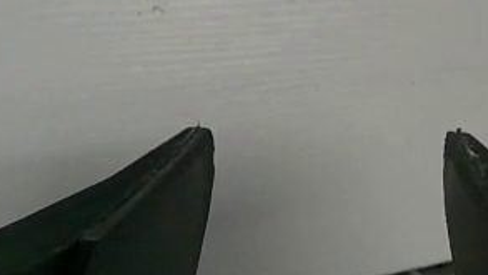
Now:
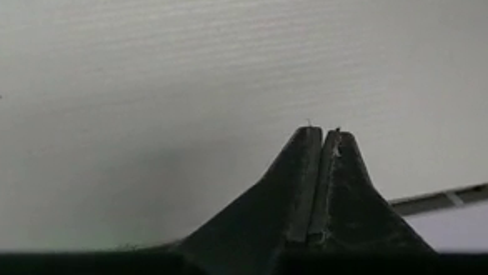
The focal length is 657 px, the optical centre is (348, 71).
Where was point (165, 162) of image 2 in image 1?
hidden
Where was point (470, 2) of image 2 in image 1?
[426, 93]
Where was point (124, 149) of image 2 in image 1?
hidden
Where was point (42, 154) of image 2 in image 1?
hidden
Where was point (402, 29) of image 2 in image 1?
[363, 119]
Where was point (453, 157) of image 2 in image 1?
[415, 237]
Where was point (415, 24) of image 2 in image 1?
[375, 114]
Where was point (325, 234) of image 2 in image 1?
on the gripper
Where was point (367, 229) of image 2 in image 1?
on the gripper
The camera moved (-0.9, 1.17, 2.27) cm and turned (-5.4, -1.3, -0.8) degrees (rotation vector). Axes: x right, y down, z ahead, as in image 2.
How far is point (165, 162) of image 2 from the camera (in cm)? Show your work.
In image 1: hidden, so can't triangulate
Depth by eye ≈ 25.9 cm
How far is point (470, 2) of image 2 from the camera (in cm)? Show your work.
In image 1: (426, 93)
Lens distortion: small
Without the rotation = (426, 93) rotated by (5.4, 1.3, 0.8) degrees = (441, 32)
Disparity in y = 32 − 2 = 30 px
Pixels from centre = 32 − 71 = -39 px
Depth = (focal length × move down − pixels from centre × move ahead) / disparity = (657 × 1.17 − (-39) × 2.27) / 30 = (768.69 − (-88.53)) / 30 = 857.22 / 30 = 28.6 cm
